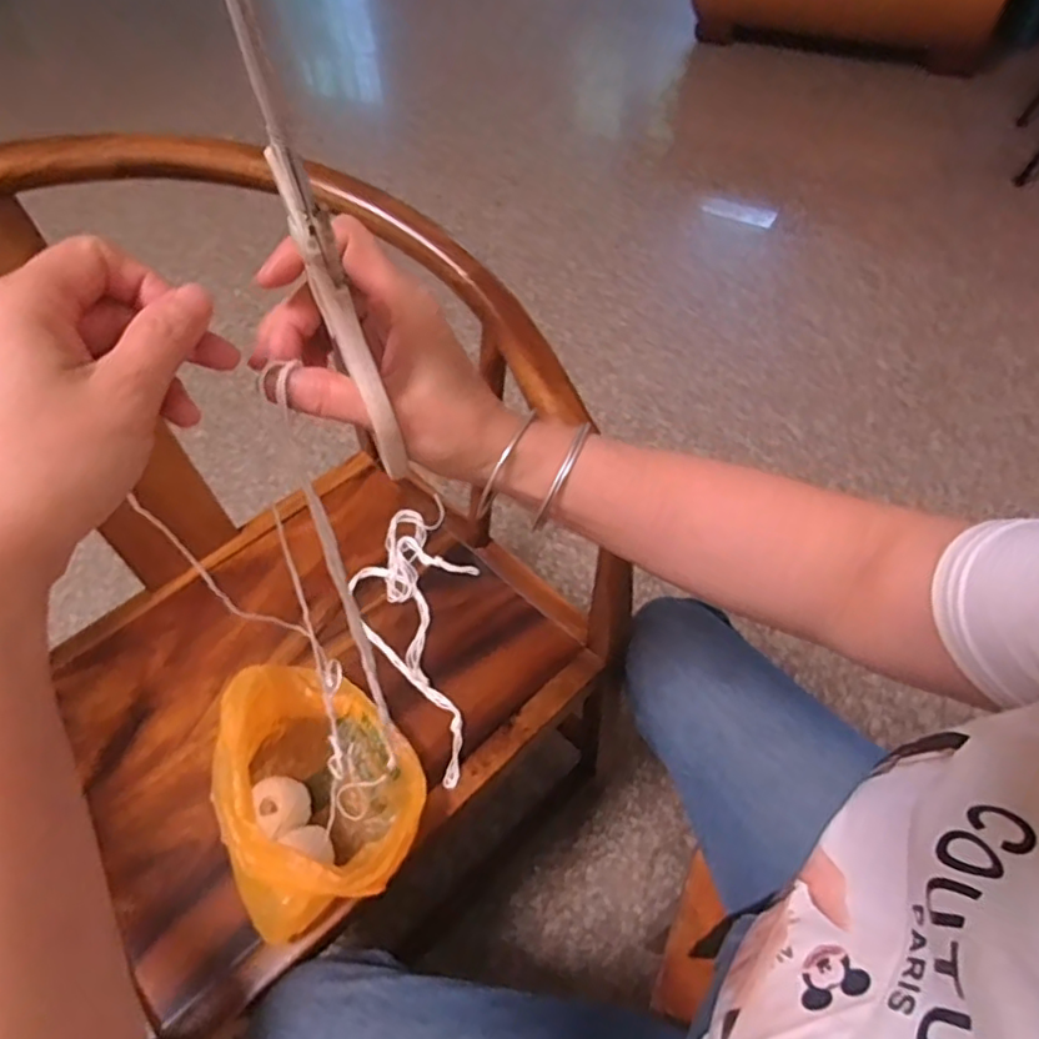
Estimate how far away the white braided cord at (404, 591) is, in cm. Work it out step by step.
Edges: (436, 495), (452, 789)
Physical size ≈ 30.8 cm
Size in the image = sqrt((452 - 436)^2 + (789 - 495)^2) = 294 px
Focal length ≈ 720 px
Depth = focal length * physical size / size in the image = 720 * 30.8 / 294 = 75.4 cm
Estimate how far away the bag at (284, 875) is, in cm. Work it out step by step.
Edges: (282, 664), (282, 944)
Physical size ≈ 23.5 cm
Size in the image = 944 - 664 = 280 px
Depth = focal length * physical size / size in the image = 720 * 23.5 / 280 = 60.4 cm
